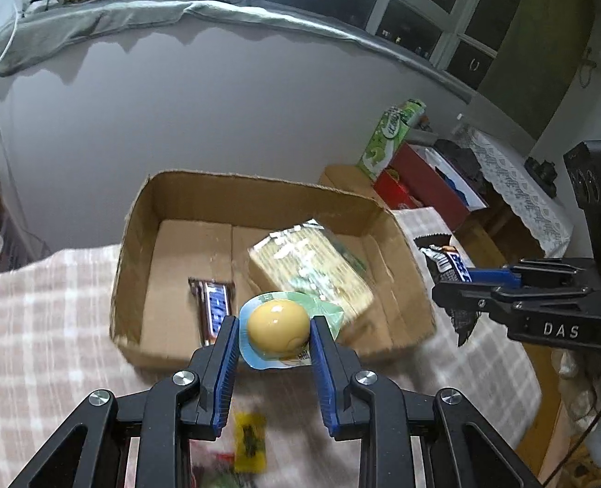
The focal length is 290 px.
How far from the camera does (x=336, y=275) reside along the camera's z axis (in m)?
0.252

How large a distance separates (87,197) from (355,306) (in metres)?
0.685

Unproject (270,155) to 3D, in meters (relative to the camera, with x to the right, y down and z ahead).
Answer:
(-0.082, -0.248, 0.772)

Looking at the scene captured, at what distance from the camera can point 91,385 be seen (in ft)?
0.508

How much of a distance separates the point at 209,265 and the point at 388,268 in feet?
0.615

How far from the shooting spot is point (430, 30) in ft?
4.492

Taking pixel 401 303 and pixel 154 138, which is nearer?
pixel 401 303

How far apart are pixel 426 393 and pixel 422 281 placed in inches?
4.70

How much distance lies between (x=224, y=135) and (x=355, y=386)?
2.235 ft

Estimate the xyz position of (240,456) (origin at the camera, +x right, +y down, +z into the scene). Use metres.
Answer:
(-0.039, 0.151, 0.158)

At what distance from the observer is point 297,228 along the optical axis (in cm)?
27.1

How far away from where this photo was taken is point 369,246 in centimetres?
33.5

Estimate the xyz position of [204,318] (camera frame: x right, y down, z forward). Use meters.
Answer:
(-0.072, 0.056, 0.200)

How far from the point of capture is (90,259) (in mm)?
218

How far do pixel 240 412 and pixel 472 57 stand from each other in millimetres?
2535

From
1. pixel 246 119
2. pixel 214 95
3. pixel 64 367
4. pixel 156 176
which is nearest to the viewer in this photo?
pixel 64 367

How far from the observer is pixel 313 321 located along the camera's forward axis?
117 mm

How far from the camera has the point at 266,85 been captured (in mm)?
591

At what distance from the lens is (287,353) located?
0.111 metres

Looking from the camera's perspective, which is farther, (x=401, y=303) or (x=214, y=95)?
(x=214, y=95)

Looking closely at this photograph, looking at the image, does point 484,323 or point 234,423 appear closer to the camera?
point 234,423

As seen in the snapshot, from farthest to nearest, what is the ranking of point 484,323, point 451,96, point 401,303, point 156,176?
point 451,96 → point 484,323 → point 401,303 → point 156,176

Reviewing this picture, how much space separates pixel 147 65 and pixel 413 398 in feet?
2.050
